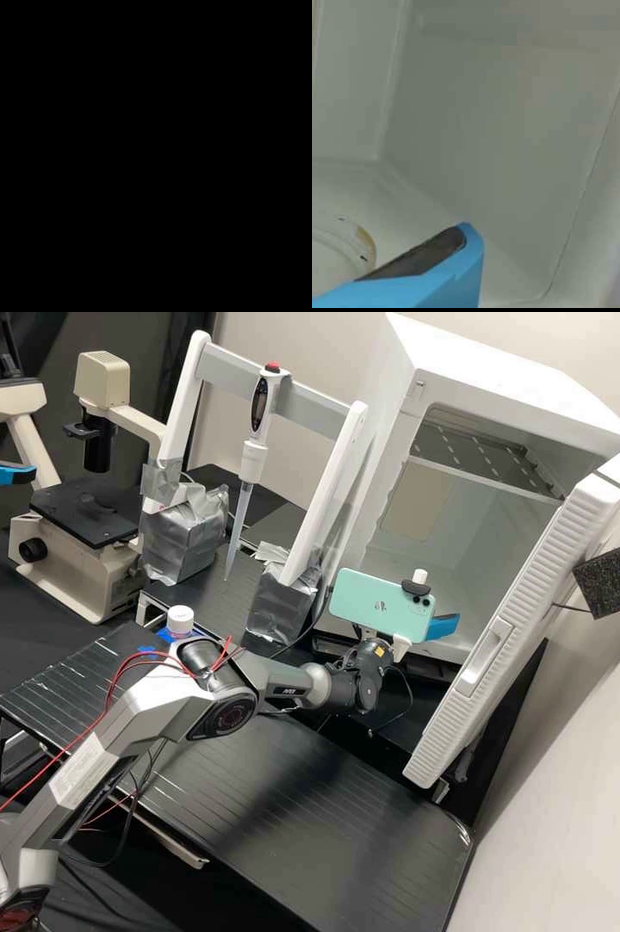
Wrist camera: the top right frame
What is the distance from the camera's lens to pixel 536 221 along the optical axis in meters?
0.244

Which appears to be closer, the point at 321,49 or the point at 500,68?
the point at 500,68

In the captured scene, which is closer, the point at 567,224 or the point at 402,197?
the point at 567,224

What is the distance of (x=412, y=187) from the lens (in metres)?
0.359

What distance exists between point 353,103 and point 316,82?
0.039m

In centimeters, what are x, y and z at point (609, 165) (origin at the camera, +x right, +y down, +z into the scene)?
(6.8, 0.6, 21.0)

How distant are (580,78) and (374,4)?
22.2 cm

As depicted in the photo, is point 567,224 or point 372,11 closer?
point 567,224

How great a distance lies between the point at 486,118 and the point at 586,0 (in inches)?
3.66

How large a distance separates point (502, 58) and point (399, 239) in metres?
0.137

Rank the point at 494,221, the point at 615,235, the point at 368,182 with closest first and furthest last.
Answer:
the point at 615,235, the point at 494,221, the point at 368,182

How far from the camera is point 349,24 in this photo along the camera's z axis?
368 millimetres

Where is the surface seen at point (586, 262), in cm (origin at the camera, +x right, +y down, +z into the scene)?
(5.9, 5.5, 21.5)

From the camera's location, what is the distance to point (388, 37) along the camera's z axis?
38.8 cm

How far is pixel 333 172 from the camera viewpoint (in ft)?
1.168

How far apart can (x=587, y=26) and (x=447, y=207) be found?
15.8 cm

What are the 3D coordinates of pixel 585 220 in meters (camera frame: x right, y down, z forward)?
(0.059, 0.034, 0.218)

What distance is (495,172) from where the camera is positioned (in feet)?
0.914

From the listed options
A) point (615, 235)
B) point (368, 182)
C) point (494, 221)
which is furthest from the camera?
point (368, 182)

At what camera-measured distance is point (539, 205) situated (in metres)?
0.244

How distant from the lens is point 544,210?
9.45 inches

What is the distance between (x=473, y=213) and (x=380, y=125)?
16.0 cm

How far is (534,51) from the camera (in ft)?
0.854
